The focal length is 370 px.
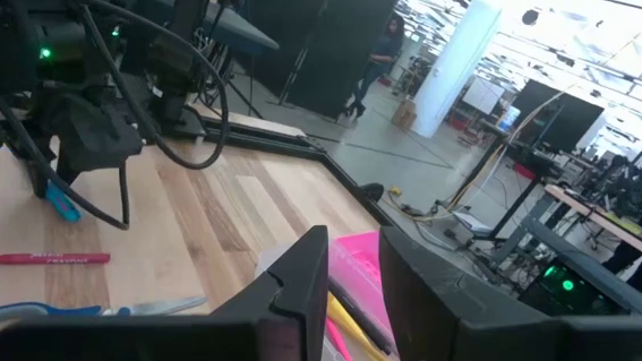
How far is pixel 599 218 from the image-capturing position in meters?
2.358

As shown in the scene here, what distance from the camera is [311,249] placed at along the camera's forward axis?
0.087m

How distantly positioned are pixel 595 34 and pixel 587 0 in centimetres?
40.6

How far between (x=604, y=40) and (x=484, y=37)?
4.240ft

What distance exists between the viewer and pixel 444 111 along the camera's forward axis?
5.133 meters

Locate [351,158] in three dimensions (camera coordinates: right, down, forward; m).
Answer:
(0.317, -0.224, 3.829)

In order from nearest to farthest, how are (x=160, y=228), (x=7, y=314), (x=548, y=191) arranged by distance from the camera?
(x=7, y=314), (x=160, y=228), (x=548, y=191)

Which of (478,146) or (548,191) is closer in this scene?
(548,191)

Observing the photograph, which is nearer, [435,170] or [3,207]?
[3,207]

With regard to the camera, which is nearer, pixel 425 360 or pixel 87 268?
pixel 425 360

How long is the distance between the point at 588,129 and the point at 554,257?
1060 millimetres

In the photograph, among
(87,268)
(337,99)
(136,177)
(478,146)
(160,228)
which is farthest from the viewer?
(478,146)

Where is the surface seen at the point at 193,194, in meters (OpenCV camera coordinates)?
(-0.182, 0.019, 0.521)

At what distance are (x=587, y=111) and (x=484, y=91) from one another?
231.0 centimetres

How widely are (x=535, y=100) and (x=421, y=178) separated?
1.557 metres

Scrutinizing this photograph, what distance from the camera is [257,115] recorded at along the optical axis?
11.711 feet

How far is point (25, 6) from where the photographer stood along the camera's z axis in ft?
0.770

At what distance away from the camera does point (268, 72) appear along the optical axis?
13.970 feet

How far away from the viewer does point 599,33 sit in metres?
4.195

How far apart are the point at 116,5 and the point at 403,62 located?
5.577m

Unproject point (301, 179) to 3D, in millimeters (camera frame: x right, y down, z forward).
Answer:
(-39, -2, 737)

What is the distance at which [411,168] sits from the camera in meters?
4.507

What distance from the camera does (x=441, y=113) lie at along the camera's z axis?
16.913 ft
